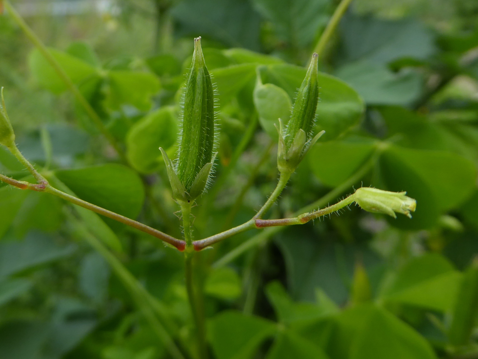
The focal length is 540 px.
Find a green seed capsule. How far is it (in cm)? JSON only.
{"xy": [196, 123], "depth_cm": 5.1}
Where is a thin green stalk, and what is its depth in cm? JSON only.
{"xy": [85, 205], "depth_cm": 5.2}
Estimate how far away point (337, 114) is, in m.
0.066
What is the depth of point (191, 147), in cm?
5.1
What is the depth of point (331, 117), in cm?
6.6
